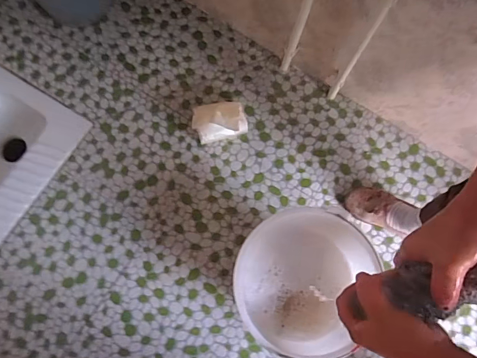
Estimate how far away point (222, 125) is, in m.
1.02
